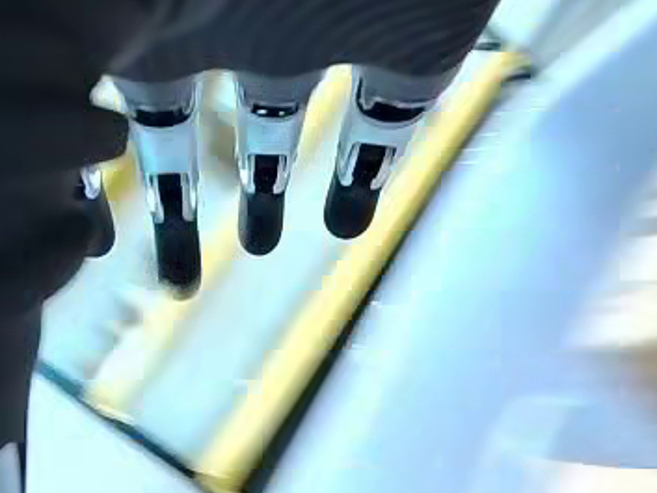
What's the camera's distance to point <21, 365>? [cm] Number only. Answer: 5.8
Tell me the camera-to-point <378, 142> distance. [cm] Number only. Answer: 16.0
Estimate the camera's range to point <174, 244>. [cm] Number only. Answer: 17.9
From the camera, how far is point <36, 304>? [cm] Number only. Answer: 5.7
